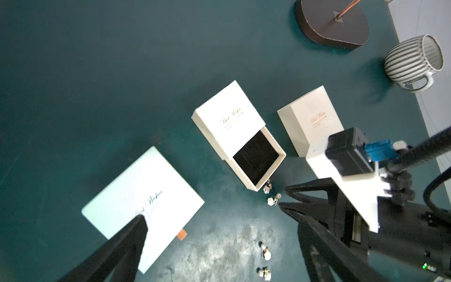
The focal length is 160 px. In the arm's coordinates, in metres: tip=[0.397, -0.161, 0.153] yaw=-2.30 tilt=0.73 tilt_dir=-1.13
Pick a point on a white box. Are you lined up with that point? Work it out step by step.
White box: pixel (227, 119)
Spot straight below the gripper: (195, 198)
Error right in the image ~ 0.042 m
Error up in the image ~ 0.098 m
Image right, in the arm's axes = (cos(yaw), sin(yaw)) = (cos(-2.30), sin(-2.30)) = (-0.666, -0.746)
Image up, in the arm's axes = (-sin(yaw), cos(yaw)) = (0.746, -0.666)
Move = error right * image right + error up * image up = 0.042 * (-0.666, -0.746) + 0.098 * (0.746, -0.666) = (0.045, -0.097) m
Target = tip + move = (0.397, -0.161) + (0.045, -0.097) = (0.442, -0.258) m
Length of the move = sqrt(0.045**2 + (-0.097)**2) = 0.107 m
Lined up (within 0.02 m)? 0.107 >= 0.02, so no
